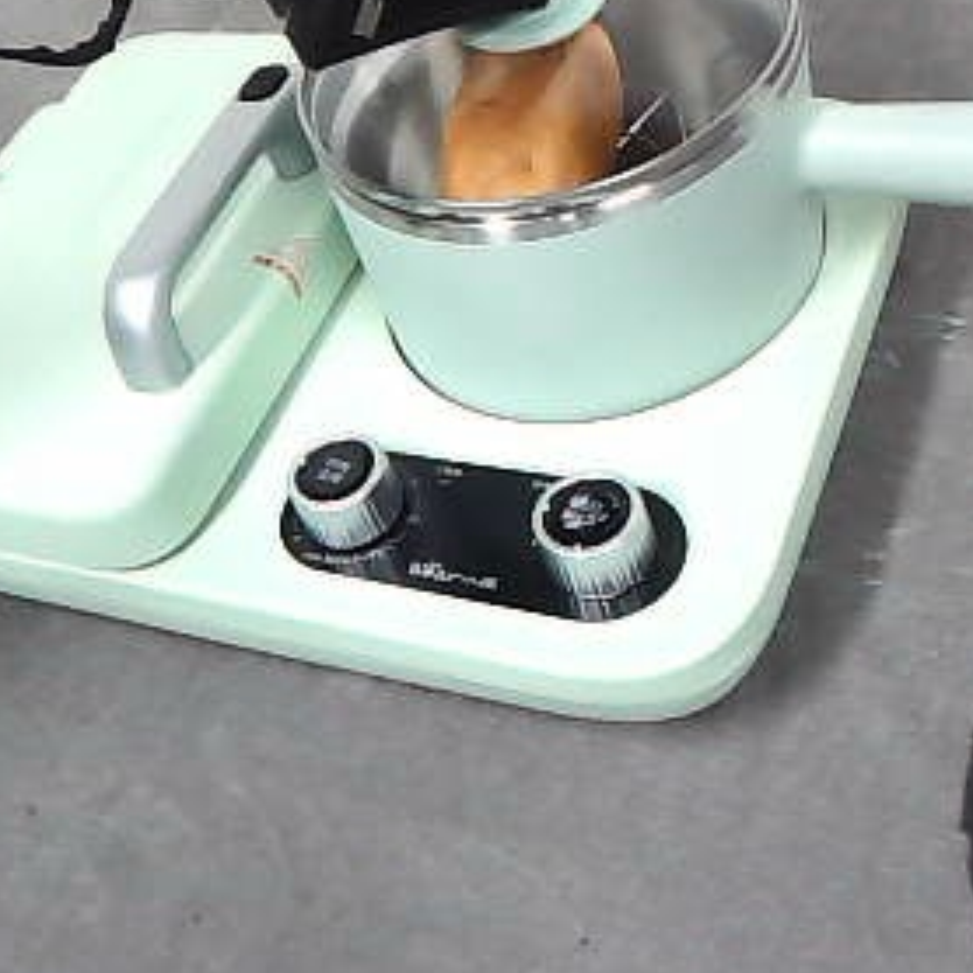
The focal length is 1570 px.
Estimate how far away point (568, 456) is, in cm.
50.0
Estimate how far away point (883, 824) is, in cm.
44.5
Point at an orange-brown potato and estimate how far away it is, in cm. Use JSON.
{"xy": [533, 124], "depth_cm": 48.7}
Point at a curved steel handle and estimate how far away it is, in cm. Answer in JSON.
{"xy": [260, 124], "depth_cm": 55.7}
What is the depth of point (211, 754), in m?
0.529
